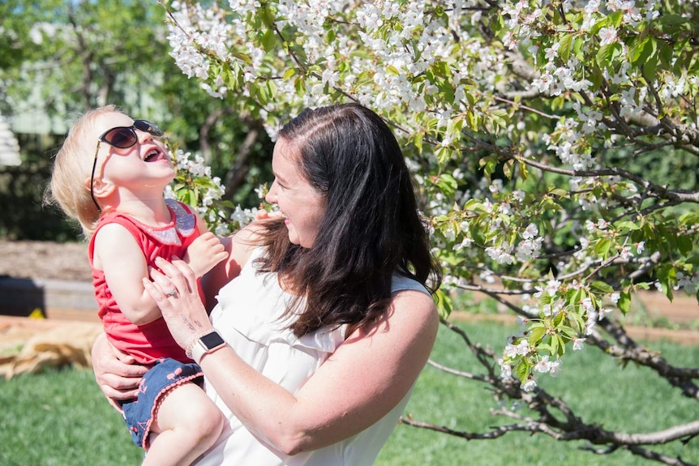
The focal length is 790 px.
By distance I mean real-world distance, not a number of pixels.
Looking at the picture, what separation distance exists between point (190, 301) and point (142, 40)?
860 cm

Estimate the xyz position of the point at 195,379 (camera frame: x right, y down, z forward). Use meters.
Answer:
(-0.40, 0.38, 2.06)

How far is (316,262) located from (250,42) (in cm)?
122

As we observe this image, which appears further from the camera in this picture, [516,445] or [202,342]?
[516,445]

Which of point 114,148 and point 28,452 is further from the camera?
point 28,452

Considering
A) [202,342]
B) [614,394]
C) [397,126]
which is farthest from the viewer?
[614,394]

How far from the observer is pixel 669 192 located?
2535 mm

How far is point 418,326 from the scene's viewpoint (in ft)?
5.90

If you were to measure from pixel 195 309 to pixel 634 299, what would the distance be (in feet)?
24.6

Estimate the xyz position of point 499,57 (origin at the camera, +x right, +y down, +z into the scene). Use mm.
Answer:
(563, -659, 2955)

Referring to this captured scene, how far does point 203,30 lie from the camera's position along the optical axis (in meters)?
3.25

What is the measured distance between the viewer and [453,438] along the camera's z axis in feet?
17.3

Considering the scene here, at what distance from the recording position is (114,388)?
84.7 inches

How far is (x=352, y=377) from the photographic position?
1737 mm

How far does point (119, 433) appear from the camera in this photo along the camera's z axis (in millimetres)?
5012

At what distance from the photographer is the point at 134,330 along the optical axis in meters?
2.12

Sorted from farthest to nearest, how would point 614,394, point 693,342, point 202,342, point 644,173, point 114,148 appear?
point 644,173 → point 693,342 → point 614,394 → point 114,148 → point 202,342

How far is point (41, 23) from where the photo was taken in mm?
10766

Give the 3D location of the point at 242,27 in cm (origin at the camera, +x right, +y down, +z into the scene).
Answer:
(-38, -73, 281)

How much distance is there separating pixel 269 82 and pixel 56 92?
10641 mm

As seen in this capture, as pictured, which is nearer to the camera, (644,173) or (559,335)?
(559,335)

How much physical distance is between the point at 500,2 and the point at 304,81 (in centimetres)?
71

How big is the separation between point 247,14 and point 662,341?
624 centimetres
